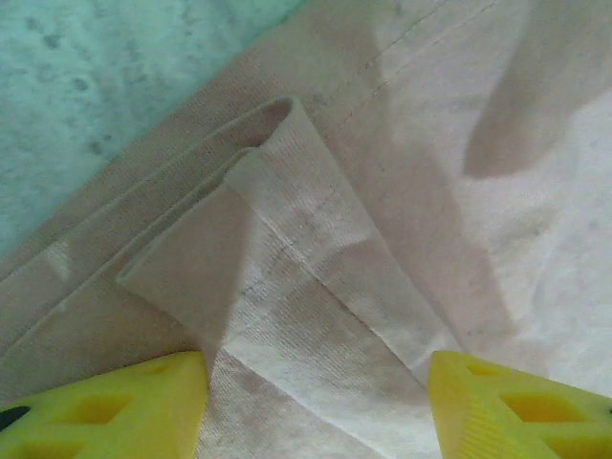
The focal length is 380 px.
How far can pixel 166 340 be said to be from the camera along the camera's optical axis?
0.087 meters

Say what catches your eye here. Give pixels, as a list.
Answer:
- t-shirt (316,288)

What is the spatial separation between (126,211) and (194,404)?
0.046 meters

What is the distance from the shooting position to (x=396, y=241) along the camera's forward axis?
103 millimetres

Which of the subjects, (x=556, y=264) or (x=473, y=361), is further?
(x=556, y=264)

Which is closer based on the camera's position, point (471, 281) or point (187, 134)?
point (187, 134)

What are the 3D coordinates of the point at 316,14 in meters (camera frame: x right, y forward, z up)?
(0.001, 0.082, 0.048)

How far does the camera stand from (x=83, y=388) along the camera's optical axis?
7.1 centimetres

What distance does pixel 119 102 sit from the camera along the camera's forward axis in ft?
0.249

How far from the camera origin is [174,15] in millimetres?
76

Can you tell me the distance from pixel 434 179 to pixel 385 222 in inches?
0.72

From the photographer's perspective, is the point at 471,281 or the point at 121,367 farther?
the point at 471,281

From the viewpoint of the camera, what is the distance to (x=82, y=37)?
71 millimetres

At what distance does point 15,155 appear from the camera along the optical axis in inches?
2.83

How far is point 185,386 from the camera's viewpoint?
3.16 inches

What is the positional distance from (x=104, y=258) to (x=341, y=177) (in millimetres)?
54

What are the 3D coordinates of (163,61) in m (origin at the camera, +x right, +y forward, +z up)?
(-0.030, 0.077, 0.035)

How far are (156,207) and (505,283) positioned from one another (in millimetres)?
105
